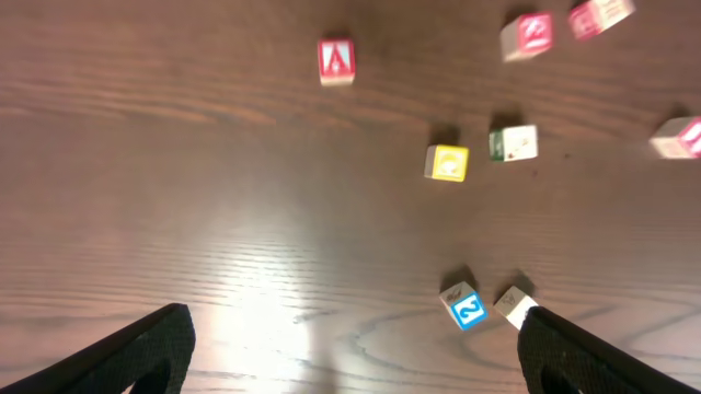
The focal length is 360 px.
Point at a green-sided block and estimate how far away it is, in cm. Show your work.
Position in the image: (512, 140)
Edges: (511, 127), (515, 158)
Size in pixels = sqrt((515 - 511)^2 + (158 - 127)^2) = 31 px
Physical size: about 2.9 cm
Depth = focal length * physical size / size in pixels = 360 * 2.9 / 31 = 33.7 cm
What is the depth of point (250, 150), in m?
0.332
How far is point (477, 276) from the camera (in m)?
0.367
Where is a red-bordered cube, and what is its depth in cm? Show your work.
Position in the image: (336, 54)
Edges: (336, 39), (336, 84)
Size in pixels = 84 - 39 = 45 px
Physical size: about 3.6 cm
Depth = focal length * physical size / size in pixels = 360 * 3.6 / 45 = 28.8 cm
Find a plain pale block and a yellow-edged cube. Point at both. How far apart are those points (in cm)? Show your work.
Plain pale block: at (515, 302), depth: about 34.8 cm
Yellow-edged cube: at (446, 158), depth: about 31.8 cm
Gap in the image plane: about 15.8 cm
Depth gap = 34.8 - 31.8 = 3.0 cm
Straight-line distance = sqrt(gap in the image plane^2 + depth gap^2) = sqrt(15.8^2 + 3.0^2) = 16.1 cm
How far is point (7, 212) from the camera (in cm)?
32.0
